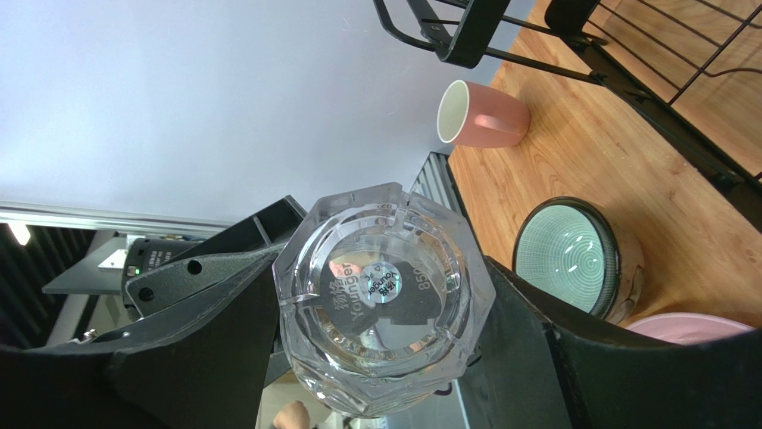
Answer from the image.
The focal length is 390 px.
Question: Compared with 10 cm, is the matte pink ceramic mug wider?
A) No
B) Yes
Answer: A) No

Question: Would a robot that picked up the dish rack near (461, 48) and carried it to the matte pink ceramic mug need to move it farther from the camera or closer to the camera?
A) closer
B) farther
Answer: B) farther

